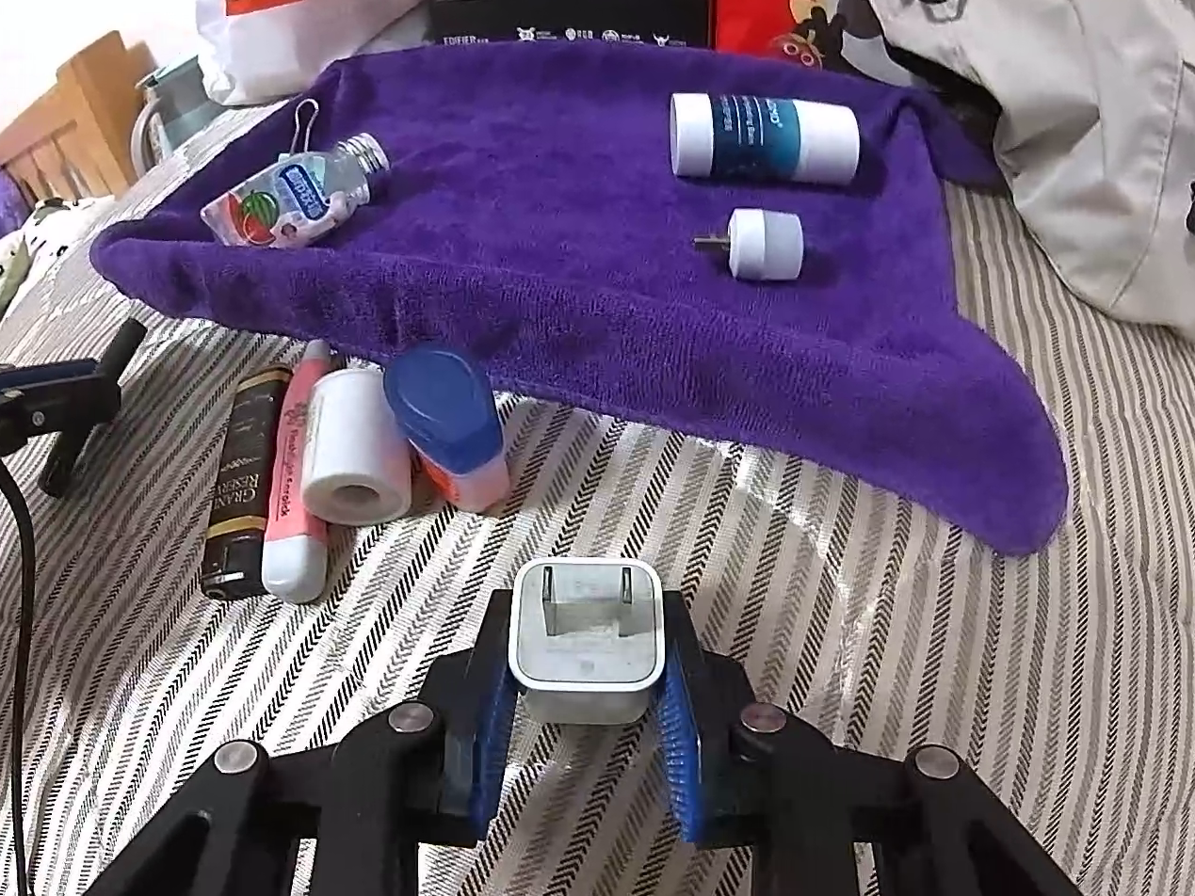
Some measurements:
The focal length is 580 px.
The span of the white charger located at (588, 619) from edge to edge is 2.7cm.
Measured from the camera, the purple towel located at (530, 229) is 20.6cm away.
Seen from the camera, the white charger located at (588, 619) lies at a depth of 10.0cm.
